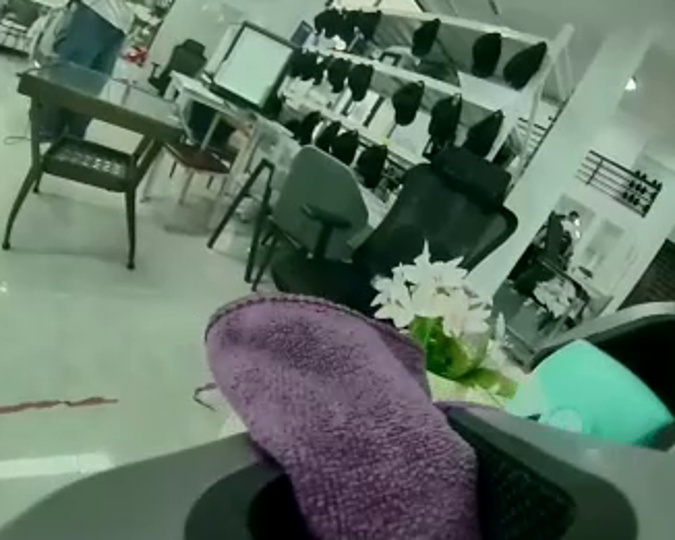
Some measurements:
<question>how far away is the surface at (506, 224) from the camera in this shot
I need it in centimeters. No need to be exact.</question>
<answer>Depth: 109cm.</answer>
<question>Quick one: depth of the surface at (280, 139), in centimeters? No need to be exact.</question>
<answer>Around 219cm.</answer>
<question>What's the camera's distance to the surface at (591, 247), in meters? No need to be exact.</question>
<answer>5.50m, roughly.</answer>
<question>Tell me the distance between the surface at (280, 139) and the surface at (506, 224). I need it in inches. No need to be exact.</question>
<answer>It's about 68in.</answer>
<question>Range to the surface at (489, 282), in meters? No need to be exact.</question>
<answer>Roughly 1.72m.</answer>
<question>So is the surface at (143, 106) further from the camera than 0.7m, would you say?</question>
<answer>yes</answer>
